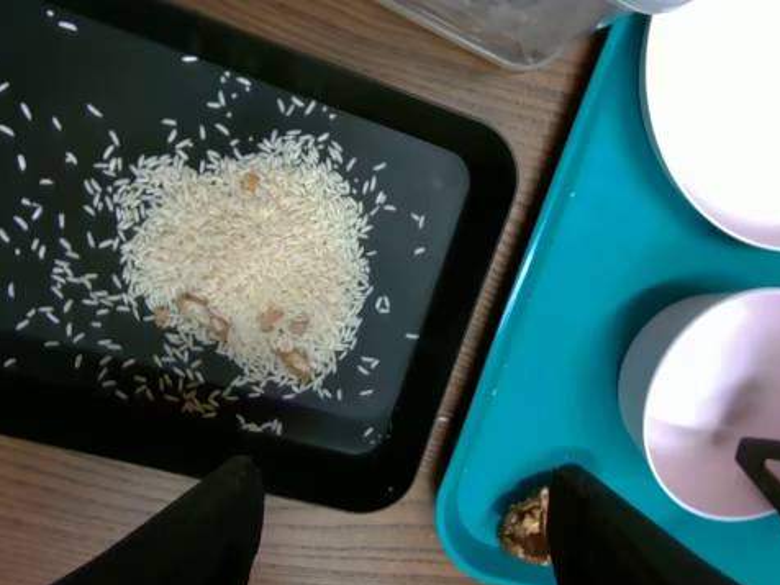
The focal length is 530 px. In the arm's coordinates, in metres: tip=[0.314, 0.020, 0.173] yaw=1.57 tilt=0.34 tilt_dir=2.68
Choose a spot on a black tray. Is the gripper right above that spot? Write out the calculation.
Black tray: pixel (40, 402)
Going straight down, the gripper lands at: (350, 310)
Offset right in the image ≈ -0.145 m
Offset up in the image ≈ -0.041 m
Image right, in the arm's axes = (cos(yaw), sin(yaw)) = (cos(1.57), sin(1.57)) = (0.001, 1.000)
Image up, in the arm's axes = (-sin(yaw), cos(yaw)) = (-1.000, 0.001)
Move = offset right * image right + offset up * image up = -0.145 * (0.001, 1.000) + (-0.041) * (-1.000, 0.001) = (0.041, -0.145) m
Target = tip + move = (0.314, 0.020) + (0.041, -0.145) = (0.355, -0.125) m
Length of the move = sqrt(0.041^2 + (-0.145)^2) = 0.151 m
Lined up (within 0.02 m)? 0.151 >= 0.02, so no
